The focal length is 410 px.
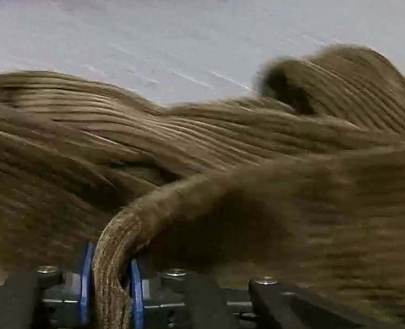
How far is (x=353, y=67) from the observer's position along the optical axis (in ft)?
0.823

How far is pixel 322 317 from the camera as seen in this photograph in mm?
83

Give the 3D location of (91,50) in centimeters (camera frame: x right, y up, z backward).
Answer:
(-14.8, 15.7, -52.6)

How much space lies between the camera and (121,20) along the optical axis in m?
0.626

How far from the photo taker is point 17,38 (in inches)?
22.50

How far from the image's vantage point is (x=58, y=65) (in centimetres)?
48.4

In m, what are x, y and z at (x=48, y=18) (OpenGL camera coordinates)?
(-0.261, 0.257, -0.643)

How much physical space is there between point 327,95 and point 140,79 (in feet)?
0.873

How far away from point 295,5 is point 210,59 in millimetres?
300

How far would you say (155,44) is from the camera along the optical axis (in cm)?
54.0

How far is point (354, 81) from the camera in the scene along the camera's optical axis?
24.1 centimetres

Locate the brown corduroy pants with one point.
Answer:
(29, 162)

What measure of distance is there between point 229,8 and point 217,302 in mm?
659

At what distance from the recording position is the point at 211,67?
0.479 metres

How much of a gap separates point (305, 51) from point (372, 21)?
23.3cm
